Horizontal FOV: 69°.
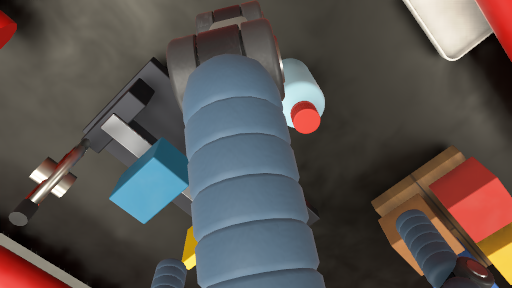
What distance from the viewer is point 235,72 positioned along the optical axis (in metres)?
0.054

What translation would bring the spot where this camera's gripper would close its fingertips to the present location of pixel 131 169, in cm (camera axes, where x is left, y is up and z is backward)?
(15.0, -0.9, -24.3)

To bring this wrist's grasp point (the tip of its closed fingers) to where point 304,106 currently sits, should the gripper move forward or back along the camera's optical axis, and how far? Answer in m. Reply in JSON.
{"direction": "forward", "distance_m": 0.196}

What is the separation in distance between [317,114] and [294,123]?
0.080 ft

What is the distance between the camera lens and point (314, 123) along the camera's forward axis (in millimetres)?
373

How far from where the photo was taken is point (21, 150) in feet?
1.774

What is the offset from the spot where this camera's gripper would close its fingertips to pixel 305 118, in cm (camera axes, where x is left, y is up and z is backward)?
(-4.1, 4.6, -19.6)

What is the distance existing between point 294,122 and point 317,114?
0.079ft

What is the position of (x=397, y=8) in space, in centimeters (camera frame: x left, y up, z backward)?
(-18.1, 17.3, -47.2)

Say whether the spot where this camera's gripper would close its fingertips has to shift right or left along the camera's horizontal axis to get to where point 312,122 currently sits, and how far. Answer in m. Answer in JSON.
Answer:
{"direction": "right", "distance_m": 0.048}

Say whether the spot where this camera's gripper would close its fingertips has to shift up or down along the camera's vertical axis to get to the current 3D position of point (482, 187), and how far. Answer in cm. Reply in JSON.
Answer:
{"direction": "down", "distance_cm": 3.8}

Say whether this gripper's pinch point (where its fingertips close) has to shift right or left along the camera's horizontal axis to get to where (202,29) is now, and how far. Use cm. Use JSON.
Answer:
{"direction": "left", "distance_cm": 2.3}

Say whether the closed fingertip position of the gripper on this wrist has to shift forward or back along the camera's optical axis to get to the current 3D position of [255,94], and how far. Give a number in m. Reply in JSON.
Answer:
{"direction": "back", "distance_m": 0.122}

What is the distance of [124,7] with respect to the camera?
0.458 meters

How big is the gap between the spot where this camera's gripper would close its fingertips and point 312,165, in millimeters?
405

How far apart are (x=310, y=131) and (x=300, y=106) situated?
0.027 m

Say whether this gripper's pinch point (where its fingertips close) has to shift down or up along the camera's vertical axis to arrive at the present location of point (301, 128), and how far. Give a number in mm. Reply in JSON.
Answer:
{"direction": "up", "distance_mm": 36}

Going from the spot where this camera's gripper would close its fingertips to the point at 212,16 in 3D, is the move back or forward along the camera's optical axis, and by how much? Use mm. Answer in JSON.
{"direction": "back", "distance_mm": 76}

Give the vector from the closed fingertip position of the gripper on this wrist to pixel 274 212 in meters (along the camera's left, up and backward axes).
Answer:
(0.007, 0.012, 0.130)

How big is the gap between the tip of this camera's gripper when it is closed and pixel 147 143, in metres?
0.299
